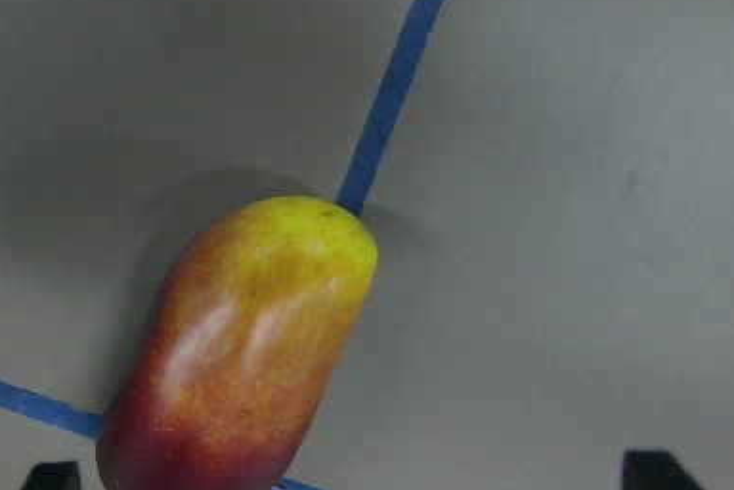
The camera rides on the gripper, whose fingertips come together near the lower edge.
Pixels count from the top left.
side-to-side offset of the mango from fingertips -> Left by 1.8 cm
Along the approach direction, how far is the mango past the fingertips? -> Approx. 10.9 cm
